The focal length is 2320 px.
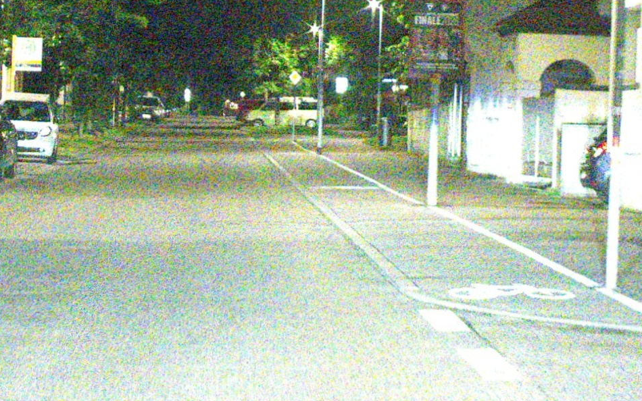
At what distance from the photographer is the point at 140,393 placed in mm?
12275

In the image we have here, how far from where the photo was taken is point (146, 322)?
16121 mm

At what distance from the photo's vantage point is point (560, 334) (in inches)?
612

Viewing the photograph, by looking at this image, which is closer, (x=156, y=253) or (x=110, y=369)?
(x=110, y=369)

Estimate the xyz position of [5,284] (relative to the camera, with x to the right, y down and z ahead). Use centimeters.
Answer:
(-263, 69, 1929)

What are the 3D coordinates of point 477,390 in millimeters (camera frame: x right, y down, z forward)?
(843, 1019, 12555)

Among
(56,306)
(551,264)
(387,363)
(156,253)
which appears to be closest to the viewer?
(387,363)

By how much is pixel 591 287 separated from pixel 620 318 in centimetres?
257

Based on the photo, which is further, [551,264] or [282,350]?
[551,264]

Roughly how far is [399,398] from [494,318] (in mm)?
4533

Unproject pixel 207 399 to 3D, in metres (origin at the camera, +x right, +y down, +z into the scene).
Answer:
(-0.59, 1.02, 11.98)

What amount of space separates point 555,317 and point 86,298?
12.2 ft

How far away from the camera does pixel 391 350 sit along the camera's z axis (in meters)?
14.5

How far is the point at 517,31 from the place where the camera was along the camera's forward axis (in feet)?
161

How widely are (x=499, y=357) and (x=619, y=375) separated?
1115 millimetres

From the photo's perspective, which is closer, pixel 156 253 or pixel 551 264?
pixel 551 264

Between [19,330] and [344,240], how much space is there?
34.4ft

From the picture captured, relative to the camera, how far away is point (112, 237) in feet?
83.2

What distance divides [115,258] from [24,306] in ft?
16.1

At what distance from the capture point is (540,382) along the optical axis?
13.0 m

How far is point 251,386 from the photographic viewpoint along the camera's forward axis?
12.6 meters

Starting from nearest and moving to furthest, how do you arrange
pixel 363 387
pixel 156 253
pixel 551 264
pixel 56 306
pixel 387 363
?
pixel 363 387, pixel 387 363, pixel 56 306, pixel 551 264, pixel 156 253

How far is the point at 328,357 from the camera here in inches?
549
